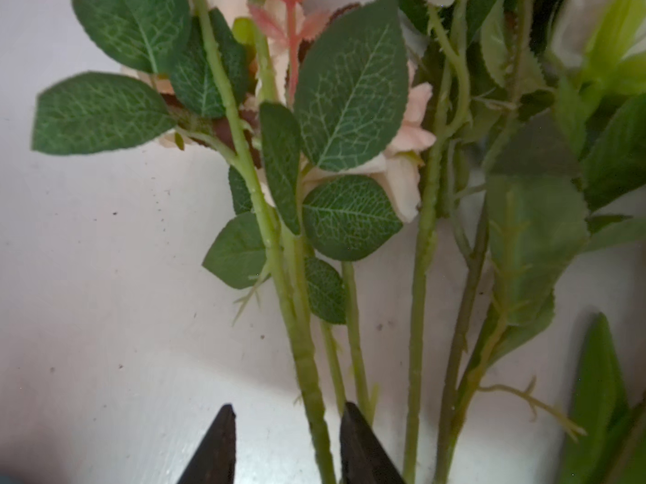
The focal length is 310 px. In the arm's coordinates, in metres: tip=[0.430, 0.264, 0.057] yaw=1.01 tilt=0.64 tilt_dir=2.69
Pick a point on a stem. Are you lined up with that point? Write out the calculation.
Stem: at (359, 373)
Going straight down, the gripper lands at: (296, 384)
Error right in the picture ≈ 0.028 m
Error up in the picture ≈ 0.006 m
Picture right, in the arm's axes = (cos(yaw), sin(yaw)) = (cos(1.01), sin(1.01)) = (0.532, 0.847)
Picture up, in the arm's axes = (-sin(yaw), cos(yaw)) = (-0.847, 0.532)
Move = error right · picture right + error up · picture up = 0.028 · (0.532, 0.847) + 0.006 · (-0.847, 0.532) = (0.010, 0.027) m
New position = tip + move = (0.430, 0.264) + (0.010, 0.027) = (0.440, 0.291) m
Length of the move = √(0.010² + 0.027²) = 0.029 m
Lined up (within 0.02 m)? 0.029 ≥ 0.02, so no
